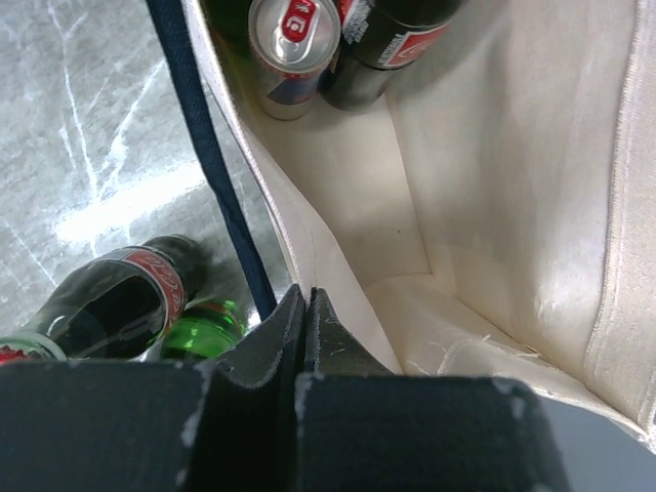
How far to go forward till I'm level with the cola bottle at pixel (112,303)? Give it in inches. 0.5
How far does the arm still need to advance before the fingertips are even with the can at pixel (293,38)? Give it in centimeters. 15.3
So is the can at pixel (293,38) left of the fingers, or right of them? left
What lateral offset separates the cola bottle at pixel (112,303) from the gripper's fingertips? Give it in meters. 0.092 left
